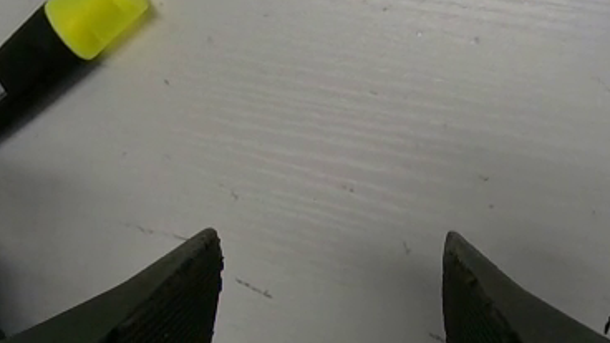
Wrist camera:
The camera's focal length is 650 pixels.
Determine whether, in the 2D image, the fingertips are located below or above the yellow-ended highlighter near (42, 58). Below
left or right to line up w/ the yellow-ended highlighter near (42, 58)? Left
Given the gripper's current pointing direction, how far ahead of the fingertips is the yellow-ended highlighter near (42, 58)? About 4.2 in
